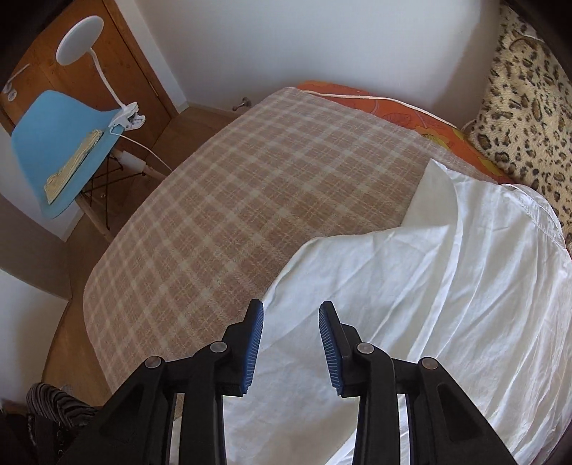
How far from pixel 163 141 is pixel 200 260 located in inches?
50.21

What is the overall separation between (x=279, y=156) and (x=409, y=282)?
21.9 cm

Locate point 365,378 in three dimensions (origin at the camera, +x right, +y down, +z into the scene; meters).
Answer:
(0.029, 0.049, 0.068)

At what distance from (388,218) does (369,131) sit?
146 mm

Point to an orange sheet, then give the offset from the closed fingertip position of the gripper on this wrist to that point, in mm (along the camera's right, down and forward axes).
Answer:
(393, 107), offset (173, -269, 153)

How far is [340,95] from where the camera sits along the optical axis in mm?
322

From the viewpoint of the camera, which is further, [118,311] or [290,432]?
[118,311]

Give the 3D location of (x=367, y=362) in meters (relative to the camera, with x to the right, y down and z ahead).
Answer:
(0.031, 0.045, 0.074)

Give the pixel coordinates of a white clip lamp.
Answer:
(85, 36)

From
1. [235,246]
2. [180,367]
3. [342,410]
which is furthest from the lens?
[235,246]

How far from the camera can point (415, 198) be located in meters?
0.198

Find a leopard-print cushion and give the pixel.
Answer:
(528, 107)

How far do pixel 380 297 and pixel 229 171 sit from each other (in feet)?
0.787

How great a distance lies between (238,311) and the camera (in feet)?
0.637

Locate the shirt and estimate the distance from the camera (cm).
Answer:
(429, 286), 14.2 cm

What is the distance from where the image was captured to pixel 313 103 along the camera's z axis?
1.053 feet

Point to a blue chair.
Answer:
[60, 142]

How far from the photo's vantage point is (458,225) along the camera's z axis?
161 millimetres

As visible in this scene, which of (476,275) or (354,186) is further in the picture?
(354,186)

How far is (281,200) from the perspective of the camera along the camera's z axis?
239mm

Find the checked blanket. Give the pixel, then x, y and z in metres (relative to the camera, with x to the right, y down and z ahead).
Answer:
(232, 214), at (-0.063, -0.037, 0.245)

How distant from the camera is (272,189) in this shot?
249mm

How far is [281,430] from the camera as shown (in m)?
0.151
